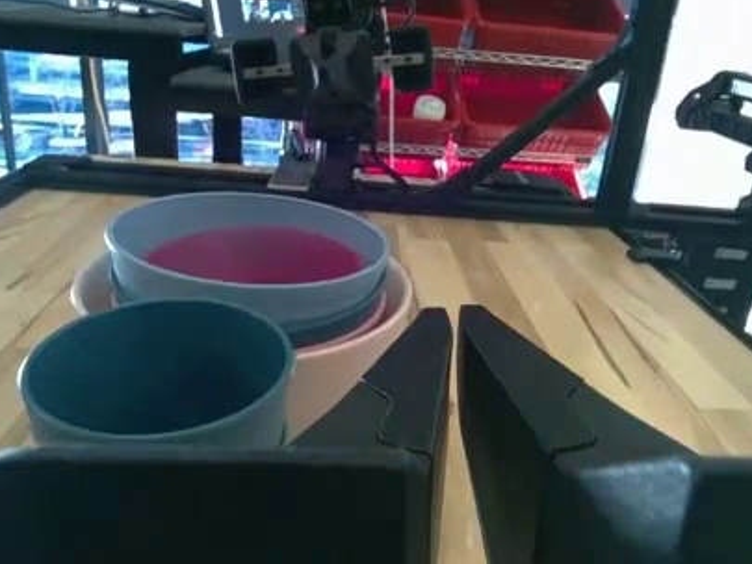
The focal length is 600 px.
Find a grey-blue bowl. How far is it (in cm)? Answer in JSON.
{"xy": [173, 217], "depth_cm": 37.0}
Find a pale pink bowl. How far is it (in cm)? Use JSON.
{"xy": [335, 362], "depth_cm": 27.8}
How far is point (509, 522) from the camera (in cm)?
7.2
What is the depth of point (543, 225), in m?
0.822
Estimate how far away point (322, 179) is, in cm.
74.9
